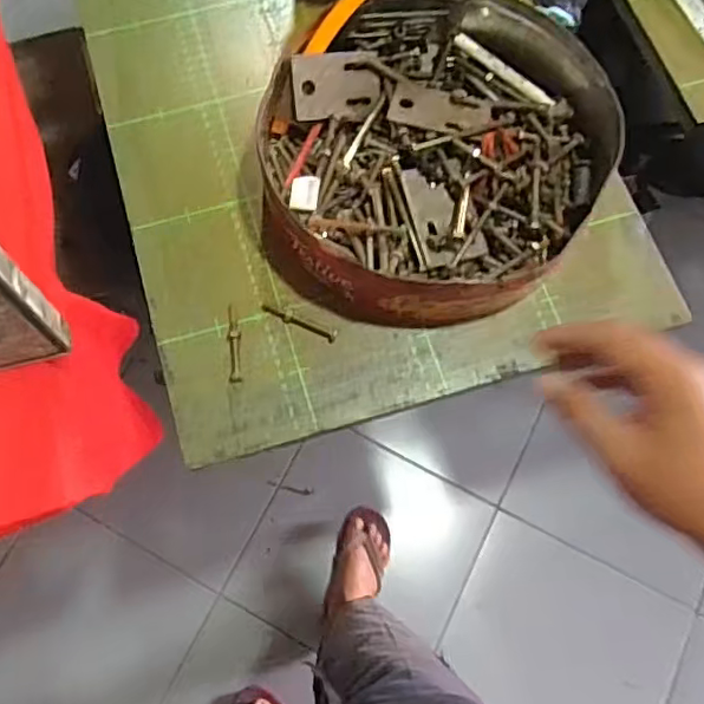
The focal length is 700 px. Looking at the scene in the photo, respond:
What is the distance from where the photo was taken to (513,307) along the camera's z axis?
0.549 m

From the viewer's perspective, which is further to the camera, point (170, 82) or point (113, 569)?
point (113, 569)

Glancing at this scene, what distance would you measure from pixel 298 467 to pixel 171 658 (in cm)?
42.6

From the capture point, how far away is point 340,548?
4.393 feet

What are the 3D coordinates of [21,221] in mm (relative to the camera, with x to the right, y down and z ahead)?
(-265, -105, 541)

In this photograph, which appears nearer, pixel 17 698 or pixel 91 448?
pixel 91 448

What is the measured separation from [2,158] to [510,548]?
1.186 metres

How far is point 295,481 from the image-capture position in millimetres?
1379

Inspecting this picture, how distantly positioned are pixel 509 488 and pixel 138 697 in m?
0.808

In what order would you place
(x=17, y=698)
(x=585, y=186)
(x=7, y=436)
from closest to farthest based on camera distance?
(x=7, y=436) → (x=585, y=186) → (x=17, y=698)

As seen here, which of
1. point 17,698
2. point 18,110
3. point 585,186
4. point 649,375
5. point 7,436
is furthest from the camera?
point 17,698

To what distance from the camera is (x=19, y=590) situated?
1.327 metres

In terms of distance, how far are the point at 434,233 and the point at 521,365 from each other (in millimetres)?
119

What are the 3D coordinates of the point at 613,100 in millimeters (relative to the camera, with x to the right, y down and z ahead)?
(192, -186, 525)

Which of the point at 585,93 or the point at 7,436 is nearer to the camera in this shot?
the point at 7,436

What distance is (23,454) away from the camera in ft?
1.622

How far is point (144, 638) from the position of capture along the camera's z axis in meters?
1.336

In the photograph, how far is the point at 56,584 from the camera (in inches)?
52.66

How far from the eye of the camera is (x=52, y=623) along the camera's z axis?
132.8cm

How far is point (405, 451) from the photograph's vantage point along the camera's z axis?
149.5 cm

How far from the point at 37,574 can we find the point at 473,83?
4.003 ft

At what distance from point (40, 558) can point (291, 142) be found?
1.112 metres

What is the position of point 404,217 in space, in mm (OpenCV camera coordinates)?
(40, -103, 537)
